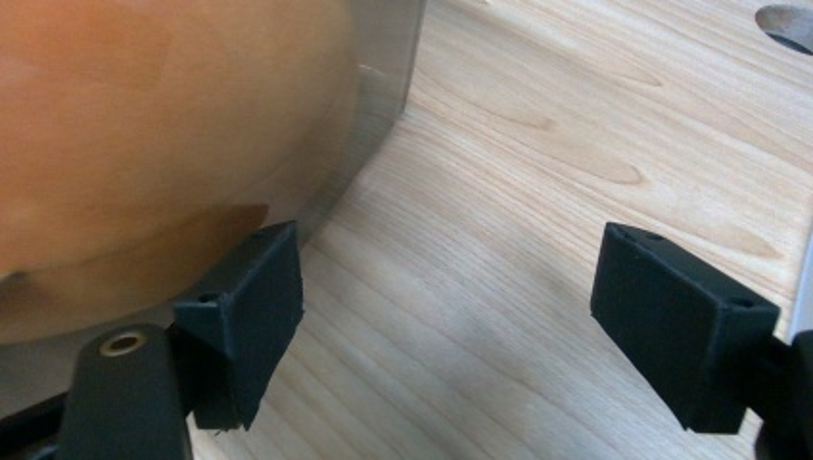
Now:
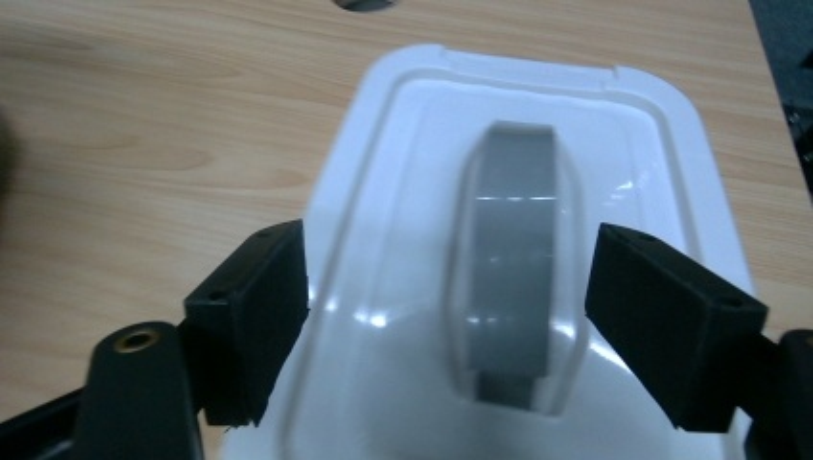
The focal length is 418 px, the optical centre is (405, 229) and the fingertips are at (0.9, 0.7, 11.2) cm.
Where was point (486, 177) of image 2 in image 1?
out of view
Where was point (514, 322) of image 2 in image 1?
out of view
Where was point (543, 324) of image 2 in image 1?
out of view
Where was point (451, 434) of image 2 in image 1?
out of view
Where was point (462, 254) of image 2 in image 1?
out of view
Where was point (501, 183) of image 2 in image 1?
out of view
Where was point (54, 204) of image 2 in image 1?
[468, 167]
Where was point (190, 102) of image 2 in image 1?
[609, 101]
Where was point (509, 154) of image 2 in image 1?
out of view
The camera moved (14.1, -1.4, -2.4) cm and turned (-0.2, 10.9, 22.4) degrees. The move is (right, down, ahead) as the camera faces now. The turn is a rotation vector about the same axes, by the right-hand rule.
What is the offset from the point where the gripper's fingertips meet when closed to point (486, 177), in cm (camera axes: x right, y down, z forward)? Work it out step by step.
In image 1: out of view, so can't triangulate
Estimated depth ≈ 13.8 cm
Right of the camera = (x - centre x) × depth / focal length = (486 - 405) × 13.8 / 418 = 2.7 cm
Down from the camera = (y - centre y) × depth / focal length = (177 - 229) × 13.8 / 418 = -1.7 cm
From the fingertips = (right, down, depth) - fingertips = (2.7, -1.7, 13.8) - (0.9, 0.7, 11.2) = (1.8, -2.4, 2.6) cm
If I closed now, would that point be between the fingertips? no
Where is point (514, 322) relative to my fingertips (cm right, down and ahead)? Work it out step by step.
In image 1: out of view, so can't triangulate
Estimated depth ≈ 12.4 cm
Right of the camera = (x - centre x) × depth / focal length = (514 - 405) × 12.4 / 418 = 3.2 cm
Down from the camera = (y - centre y) × depth / focal length = (322 - 229) × 12.4 / 418 = 2.8 cm
From the fingertips = (right, down, depth) - fingertips = (3.2, 2.8, 12.4) - (0.9, 0.7, 11.2) = (2.3, 2.1, 1.2) cm
If I closed now, would that point be between the fingertips? no
